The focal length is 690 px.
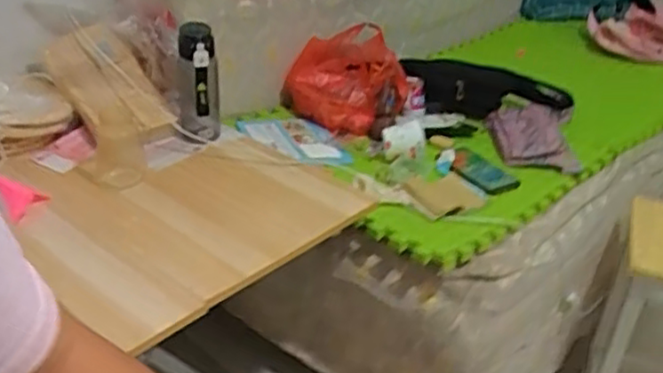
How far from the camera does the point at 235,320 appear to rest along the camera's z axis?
1510 mm

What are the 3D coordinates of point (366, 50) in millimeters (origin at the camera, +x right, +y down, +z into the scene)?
(78, -304, 1537)

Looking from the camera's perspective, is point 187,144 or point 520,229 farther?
point 187,144

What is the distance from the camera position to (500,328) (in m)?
1.083

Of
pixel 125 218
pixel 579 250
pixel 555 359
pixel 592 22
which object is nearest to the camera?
pixel 125 218

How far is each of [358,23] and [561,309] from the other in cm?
80.8

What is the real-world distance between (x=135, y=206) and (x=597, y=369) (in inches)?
40.01

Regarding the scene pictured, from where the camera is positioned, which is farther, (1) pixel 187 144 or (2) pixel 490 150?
(2) pixel 490 150

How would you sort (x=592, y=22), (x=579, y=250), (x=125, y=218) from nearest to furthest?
(x=125, y=218), (x=579, y=250), (x=592, y=22)

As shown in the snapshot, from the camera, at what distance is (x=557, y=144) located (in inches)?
51.81

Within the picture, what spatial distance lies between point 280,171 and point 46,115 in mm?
464

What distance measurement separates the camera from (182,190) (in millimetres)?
1164

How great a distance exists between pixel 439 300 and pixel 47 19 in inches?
36.61

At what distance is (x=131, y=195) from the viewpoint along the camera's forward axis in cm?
114.4

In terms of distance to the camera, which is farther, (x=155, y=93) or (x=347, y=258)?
(x=155, y=93)

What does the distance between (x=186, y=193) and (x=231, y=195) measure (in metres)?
0.080

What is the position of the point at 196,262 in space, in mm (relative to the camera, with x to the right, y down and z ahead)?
(-187, 106, 959)

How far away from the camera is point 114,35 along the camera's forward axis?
1.377 meters

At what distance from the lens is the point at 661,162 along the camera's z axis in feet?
4.813

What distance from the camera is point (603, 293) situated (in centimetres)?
137.5

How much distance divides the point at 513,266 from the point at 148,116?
2.337ft

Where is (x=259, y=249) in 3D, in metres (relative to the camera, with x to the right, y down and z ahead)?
(-0.104, 0.092, 0.995)

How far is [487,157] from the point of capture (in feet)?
4.731
